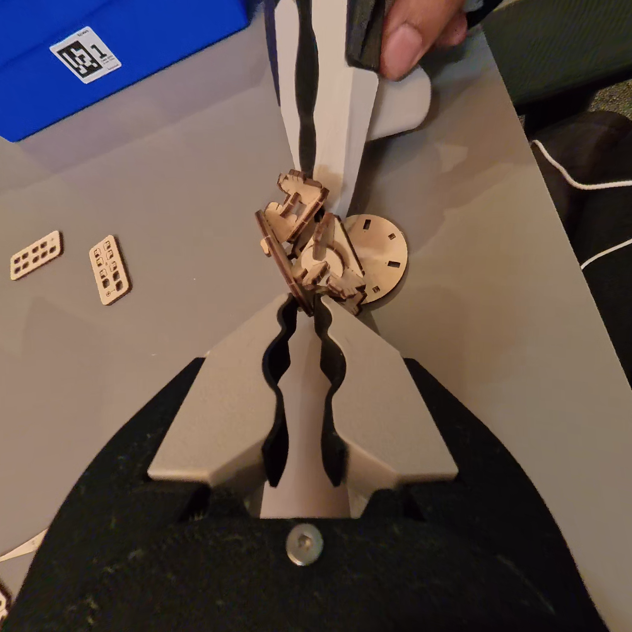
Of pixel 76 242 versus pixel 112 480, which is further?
pixel 76 242

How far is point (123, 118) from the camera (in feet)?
0.912

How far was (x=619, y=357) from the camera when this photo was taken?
14.5 cm

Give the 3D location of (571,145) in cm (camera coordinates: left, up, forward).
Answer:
(-18.2, 12.1, 23.4)

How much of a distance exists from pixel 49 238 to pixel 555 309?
0.353 m

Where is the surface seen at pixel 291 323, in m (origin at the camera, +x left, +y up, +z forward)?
(0.010, -0.003, 0.125)

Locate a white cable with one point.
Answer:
[603, 186]

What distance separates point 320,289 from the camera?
5.12 inches

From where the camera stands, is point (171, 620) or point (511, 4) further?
point (511, 4)

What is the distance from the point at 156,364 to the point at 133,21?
25.9cm

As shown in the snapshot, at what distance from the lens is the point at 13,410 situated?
0.717 feet

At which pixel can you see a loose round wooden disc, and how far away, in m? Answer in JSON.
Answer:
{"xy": [385, 258], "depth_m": 0.171}

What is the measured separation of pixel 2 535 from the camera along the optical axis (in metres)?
0.191

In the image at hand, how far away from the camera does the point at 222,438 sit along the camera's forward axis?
70 mm

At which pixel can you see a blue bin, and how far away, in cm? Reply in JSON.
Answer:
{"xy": [59, 21], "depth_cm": 23.4}

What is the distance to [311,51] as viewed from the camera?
0.483 feet

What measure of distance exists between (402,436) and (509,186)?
0.157 m

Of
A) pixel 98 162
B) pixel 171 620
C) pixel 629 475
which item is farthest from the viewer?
pixel 98 162

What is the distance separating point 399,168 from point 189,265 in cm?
14.7

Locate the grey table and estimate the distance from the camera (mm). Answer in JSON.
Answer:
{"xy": [140, 362], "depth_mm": 200}

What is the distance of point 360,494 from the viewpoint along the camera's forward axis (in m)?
0.073
